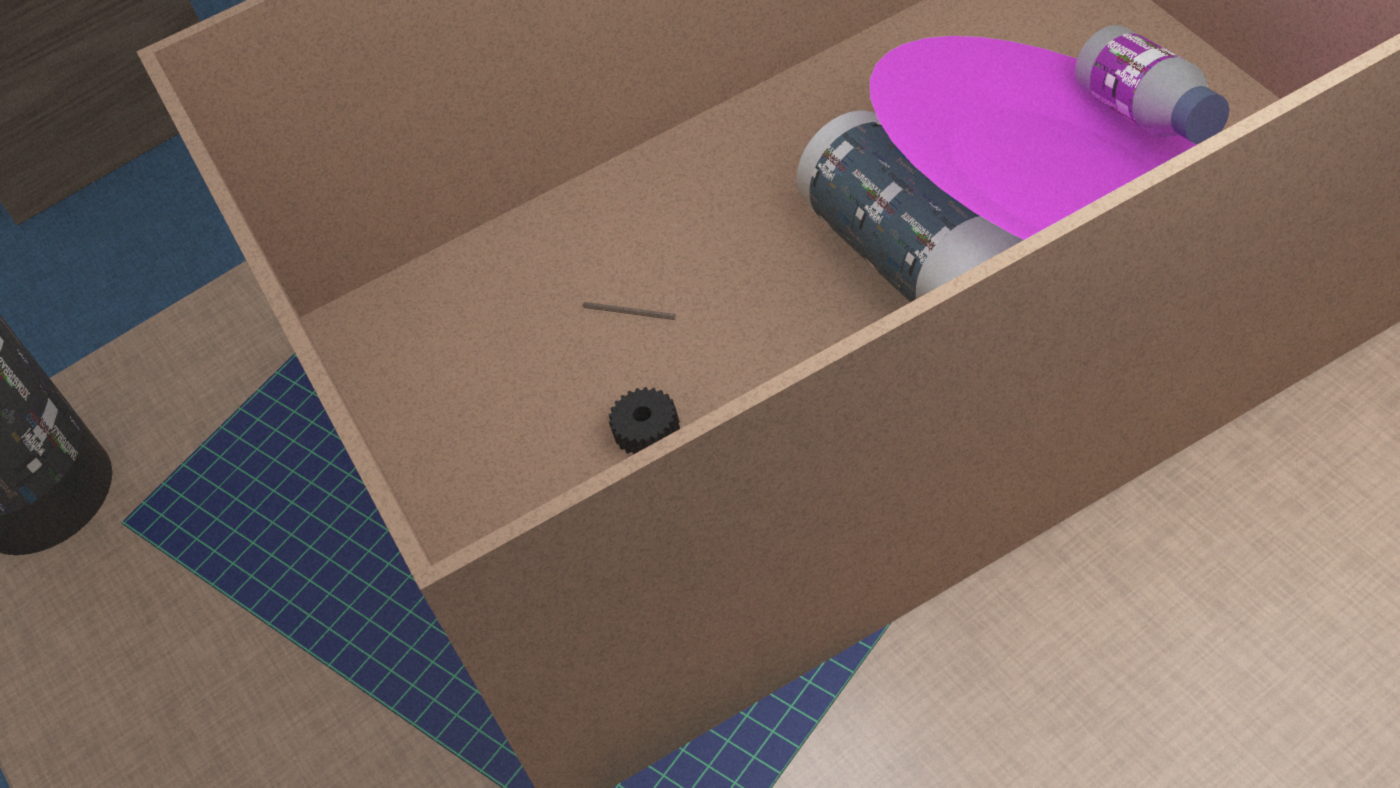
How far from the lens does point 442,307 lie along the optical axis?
3.307 feet

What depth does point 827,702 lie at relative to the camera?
0.803 meters

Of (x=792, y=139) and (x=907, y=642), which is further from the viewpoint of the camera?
(x=792, y=139)

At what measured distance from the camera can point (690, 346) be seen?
3.134 ft

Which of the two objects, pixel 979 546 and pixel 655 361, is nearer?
pixel 979 546

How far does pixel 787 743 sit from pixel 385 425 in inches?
12.59

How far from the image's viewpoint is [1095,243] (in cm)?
68.9

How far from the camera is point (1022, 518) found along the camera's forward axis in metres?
0.821

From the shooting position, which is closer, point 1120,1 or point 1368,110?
point 1368,110

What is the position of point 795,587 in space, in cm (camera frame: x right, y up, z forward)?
(4.4, -9.0, 75.4)

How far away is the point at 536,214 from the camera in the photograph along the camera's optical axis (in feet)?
3.428

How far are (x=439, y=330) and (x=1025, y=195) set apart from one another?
0.362 m

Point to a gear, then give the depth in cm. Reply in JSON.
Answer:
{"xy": [643, 419], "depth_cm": 92.4}

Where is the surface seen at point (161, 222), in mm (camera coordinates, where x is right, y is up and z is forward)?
(-734, 234, 2206)

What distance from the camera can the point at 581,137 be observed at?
104.0cm

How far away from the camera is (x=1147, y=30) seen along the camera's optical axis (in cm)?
105.6

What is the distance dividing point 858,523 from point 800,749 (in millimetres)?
126

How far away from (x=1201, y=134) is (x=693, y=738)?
44.4cm
